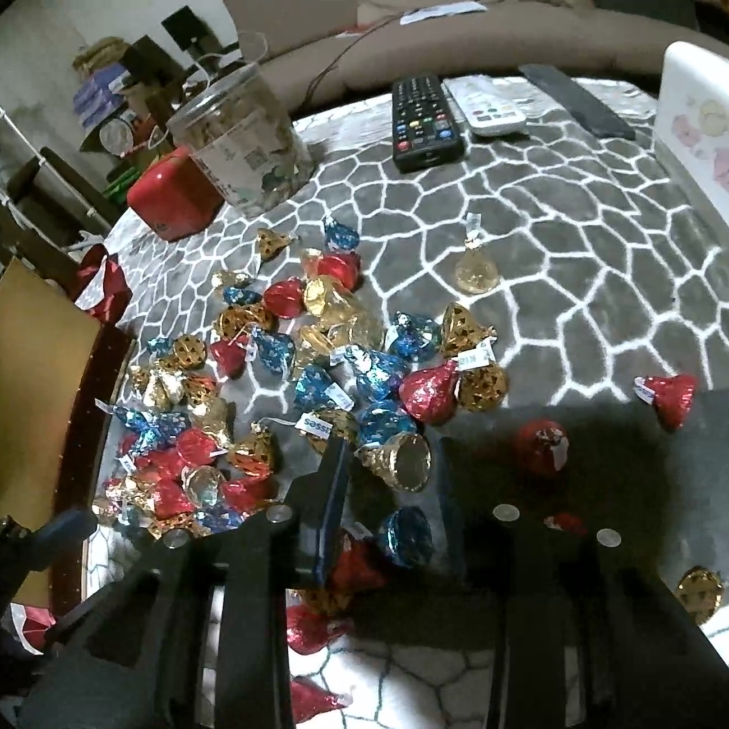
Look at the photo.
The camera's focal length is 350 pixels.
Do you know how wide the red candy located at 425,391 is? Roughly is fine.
19 millimeters

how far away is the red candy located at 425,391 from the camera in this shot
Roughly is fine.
123 millimeters

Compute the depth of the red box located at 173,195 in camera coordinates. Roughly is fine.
237 millimeters

